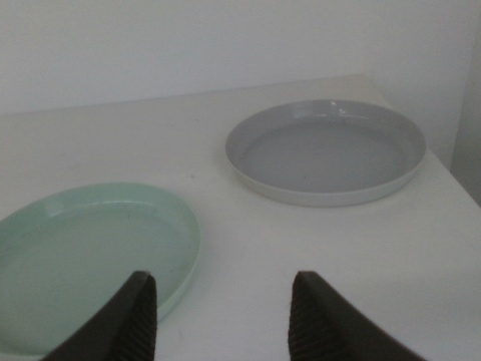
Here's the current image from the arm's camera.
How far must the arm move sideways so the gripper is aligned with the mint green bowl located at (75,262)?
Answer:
4.2 inches left
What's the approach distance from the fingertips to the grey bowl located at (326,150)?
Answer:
~13.5 inches
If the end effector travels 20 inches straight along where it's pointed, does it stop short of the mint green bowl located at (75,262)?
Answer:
nope
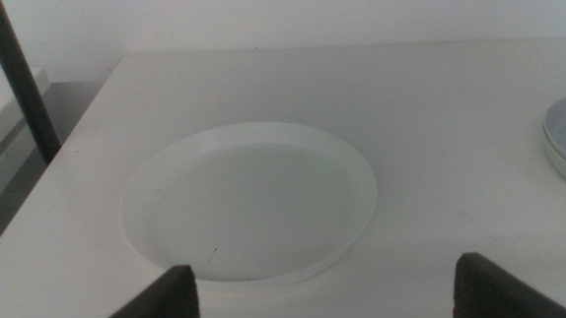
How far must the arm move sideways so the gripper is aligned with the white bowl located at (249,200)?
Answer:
2.2 inches left
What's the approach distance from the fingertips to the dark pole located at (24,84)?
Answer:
~10.9 inches
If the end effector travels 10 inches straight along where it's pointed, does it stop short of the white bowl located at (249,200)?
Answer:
nope
